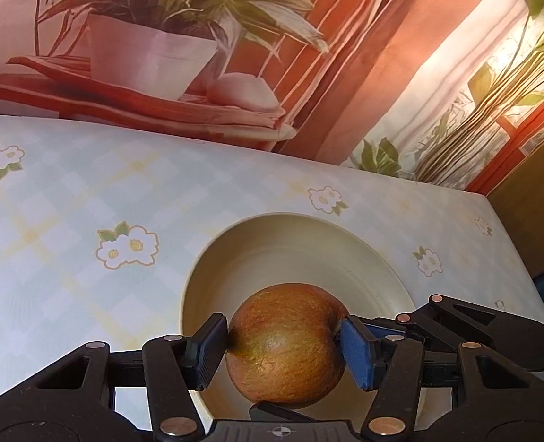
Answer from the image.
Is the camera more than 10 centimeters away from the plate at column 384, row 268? yes
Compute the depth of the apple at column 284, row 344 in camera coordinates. It's 13.3 centimeters away.
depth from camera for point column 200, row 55 Point column 200, row 55 sits about 33.7 centimeters away.
